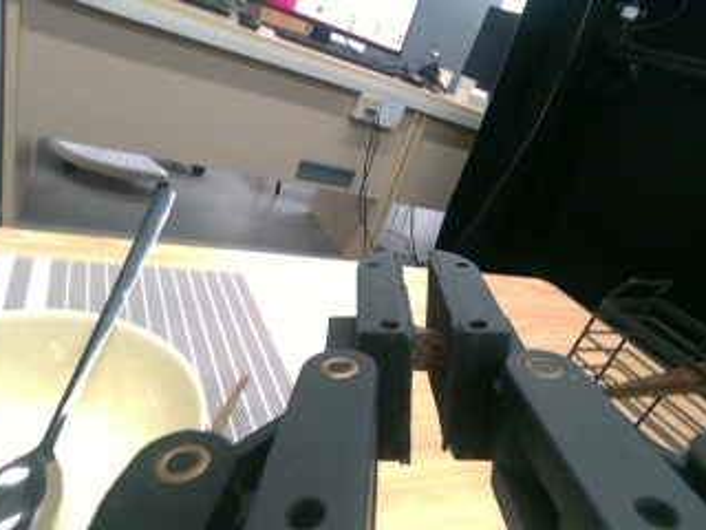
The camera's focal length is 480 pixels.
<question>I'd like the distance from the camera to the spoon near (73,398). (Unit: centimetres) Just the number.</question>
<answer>21</answer>
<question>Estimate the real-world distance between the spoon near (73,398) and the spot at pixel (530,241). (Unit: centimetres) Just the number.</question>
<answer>165</answer>
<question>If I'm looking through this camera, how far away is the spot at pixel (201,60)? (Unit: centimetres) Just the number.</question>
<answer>131</answer>
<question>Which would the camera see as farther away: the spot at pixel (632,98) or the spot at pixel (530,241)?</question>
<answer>spot at pixel (530,241)</answer>
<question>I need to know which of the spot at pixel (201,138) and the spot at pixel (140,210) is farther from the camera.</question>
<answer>spot at pixel (140,210)</answer>
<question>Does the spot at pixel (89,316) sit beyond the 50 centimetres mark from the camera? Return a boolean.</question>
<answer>false</answer>
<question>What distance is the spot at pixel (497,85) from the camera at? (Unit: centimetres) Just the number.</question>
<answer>147</answer>
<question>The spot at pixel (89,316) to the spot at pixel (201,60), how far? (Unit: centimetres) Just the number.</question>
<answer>126</answer>
